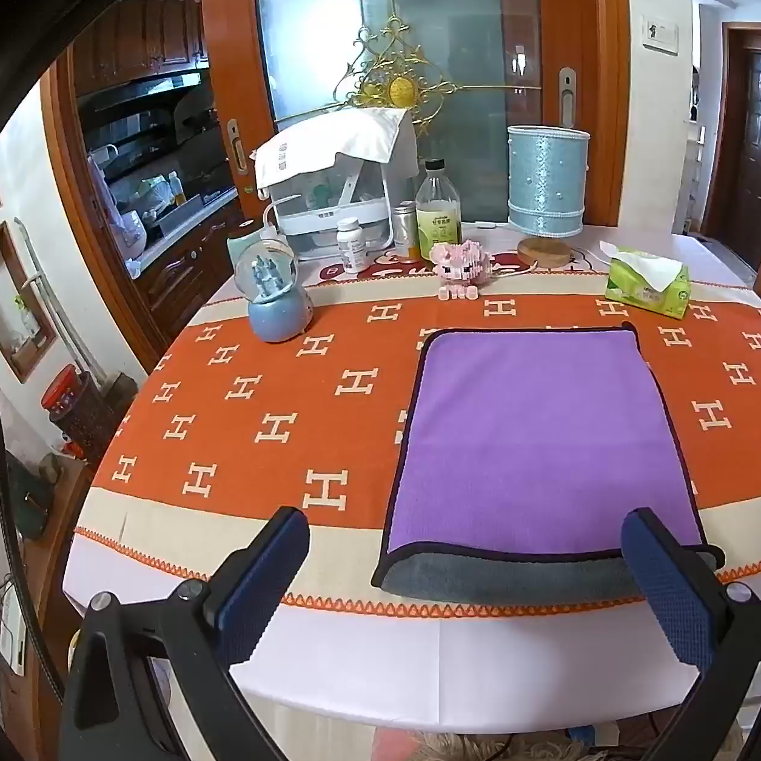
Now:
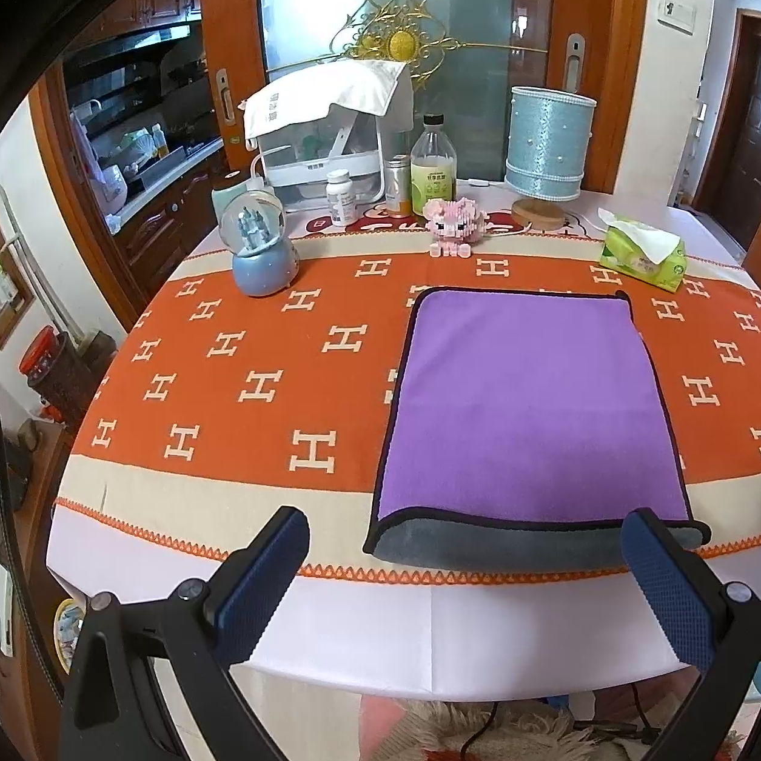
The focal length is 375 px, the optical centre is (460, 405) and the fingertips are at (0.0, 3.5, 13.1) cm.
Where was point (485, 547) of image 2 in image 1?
[494, 580]
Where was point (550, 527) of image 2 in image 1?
[560, 559]
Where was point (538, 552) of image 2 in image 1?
[549, 584]
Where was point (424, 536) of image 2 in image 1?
[433, 570]
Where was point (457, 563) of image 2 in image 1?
[466, 596]
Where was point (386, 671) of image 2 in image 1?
[396, 703]
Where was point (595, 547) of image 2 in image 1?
[609, 577]
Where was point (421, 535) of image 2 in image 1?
[429, 569]
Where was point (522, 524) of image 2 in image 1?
[533, 556]
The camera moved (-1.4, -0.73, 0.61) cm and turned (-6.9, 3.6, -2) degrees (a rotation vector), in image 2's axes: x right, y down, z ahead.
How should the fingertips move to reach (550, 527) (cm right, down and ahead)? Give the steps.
Same point in image 1: (560, 559)
Lens distortion: too large to triangulate
Estimated depth ≈ 28.4 cm
Right of the camera ≈ 7.2 cm
Down from the camera ≈ 9.9 cm
From the fingertips = (right, down, depth) − fingertips = (7.2, 9.9, 28.4) − (0.0, 3.5, 13.1) = (7.2, 6.4, 15.3) cm
Between the fingers? no
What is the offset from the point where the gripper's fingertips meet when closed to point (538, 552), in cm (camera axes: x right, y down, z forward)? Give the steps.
Same point in image 1: (549, 584)
Lens distortion: too large to triangulate
Estimated depth ≈ 27.1 cm
Right of the camera ≈ 6.0 cm
Down from the camera ≈ 11.5 cm
From the fingertips = (right, down, depth) − fingertips = (6.0, 11.5, 27.1) − (0.0, 3.5, 13.1) = (6.0, 8.0, 14.0) cm
Between the fingers? no
